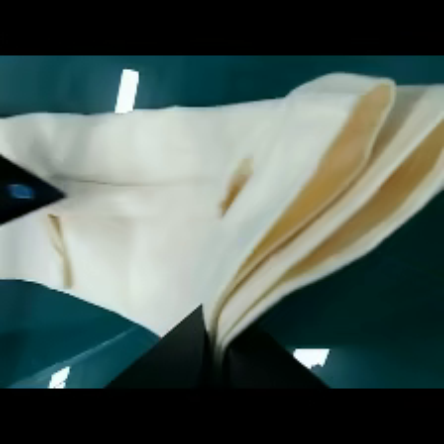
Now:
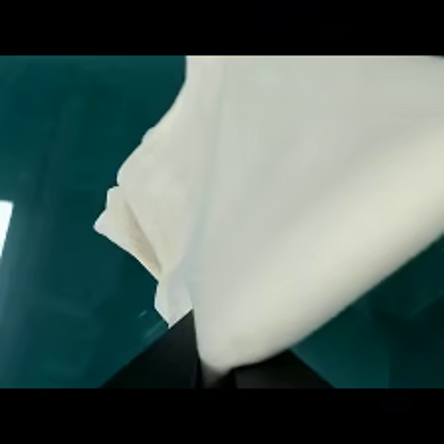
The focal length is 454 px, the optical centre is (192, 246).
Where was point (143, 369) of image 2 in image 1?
on the gripper
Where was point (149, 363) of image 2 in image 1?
on the gripper
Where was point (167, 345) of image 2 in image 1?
on the gripper
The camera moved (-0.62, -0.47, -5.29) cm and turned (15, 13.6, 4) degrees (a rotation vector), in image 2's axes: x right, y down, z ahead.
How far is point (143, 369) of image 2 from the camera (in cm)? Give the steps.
In image 1: it moves with the camera, so can't triangulate
Depth by eye ≈ 11.5 cm
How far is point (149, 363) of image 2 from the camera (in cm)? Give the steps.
In image 1: it moves with the camera, so can't triangulate
Depth by eye ≈ 11.7 cm
